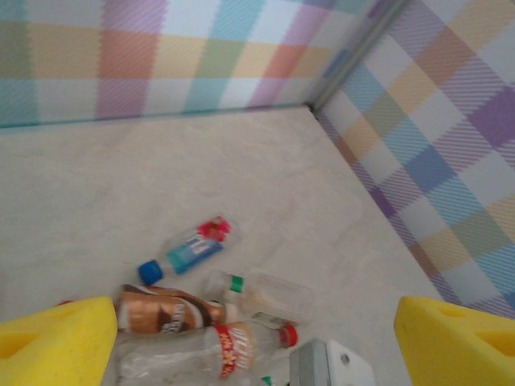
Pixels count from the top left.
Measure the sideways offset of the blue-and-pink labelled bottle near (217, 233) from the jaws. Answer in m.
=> left 0.053
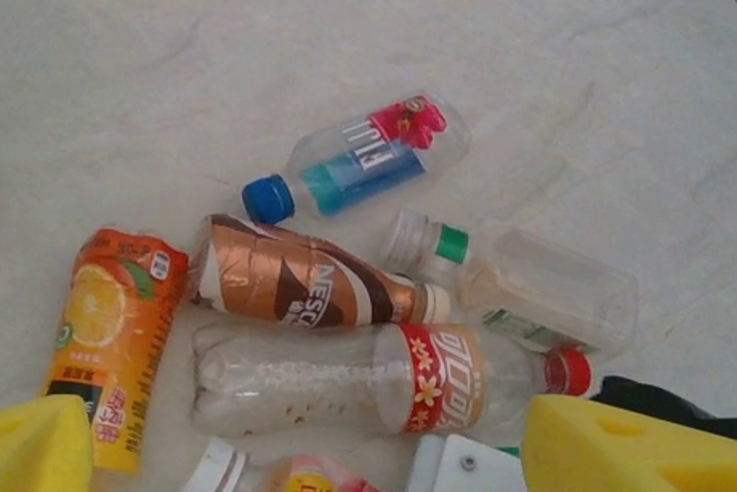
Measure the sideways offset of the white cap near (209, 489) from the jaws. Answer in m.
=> left 0.046
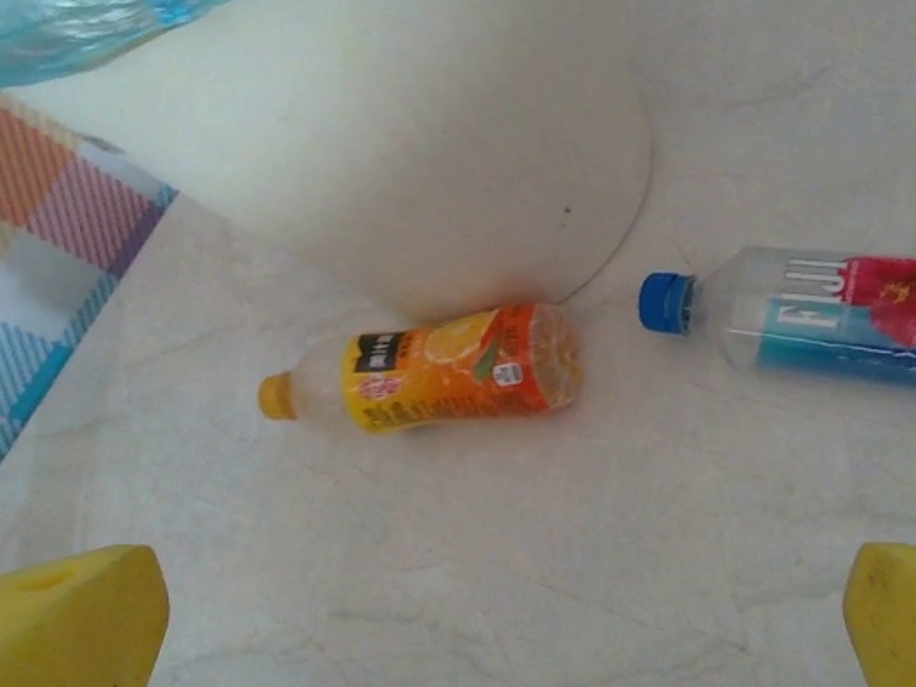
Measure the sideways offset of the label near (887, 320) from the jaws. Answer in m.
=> right 0.155
